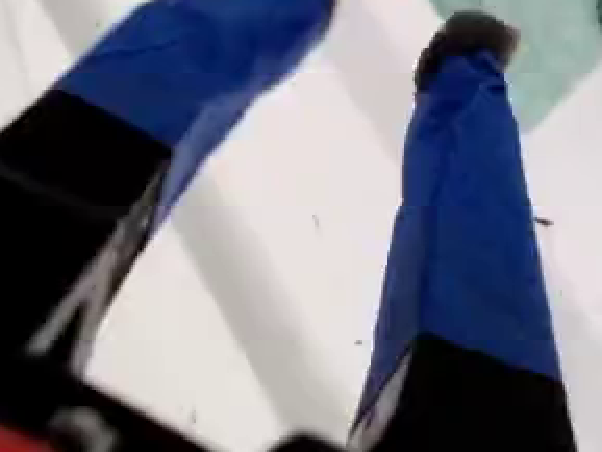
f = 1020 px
**Question:** Estimate how far from the lens the surface at (232, 428) is.
**Answer:** 23.4 in

**Question:** Please report the distance between the lens and the surface at (396, 113).
**Answer:** 15.6 in

**Question:** Is the surface at (315, 94) set back farther from the camera than the surface at (584, 46)? True or false?
**Answer:** true

**Question:** Calculate the distance from the surface at (396, 113) to the surface at (276, 286).
**Answer:** 5.7 in

